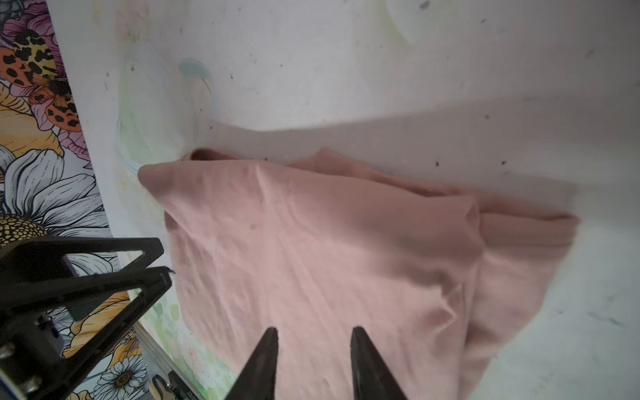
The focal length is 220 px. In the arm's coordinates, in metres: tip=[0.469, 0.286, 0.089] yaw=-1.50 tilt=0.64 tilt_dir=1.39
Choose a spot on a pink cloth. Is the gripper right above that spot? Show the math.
Pink cloth: at (314, 247)
Spot straight below the gripper: (350, 292)
Offset right in the image: about -0.021 m
Offset up in the image: about 0.021 m
Image right, in the arm's axes = (cos(yaw), sin(yaw)) = (cos(-1.50), sin(-1.50)) = (0.071, -0.997)
Image up, in the arm's axes = (-sin(yaw), cos(yaw)) = (0.997, 0.071)
Move = offset right * image right + offset up * image up = -0.021 * (0.071, -0.997) + 0.021 * (0.997, 0.071) = (0.019, 0.022) m
Target = tip + move = (0.469, 0.286) + (0.019, 0.022) = (0.488, 0.308) m
Length of the move = sqrt(0.019^2 + 0.022^2) = 0.029 m
Lined up (within 0.02 m)? 0.029 >= 0.02, so no
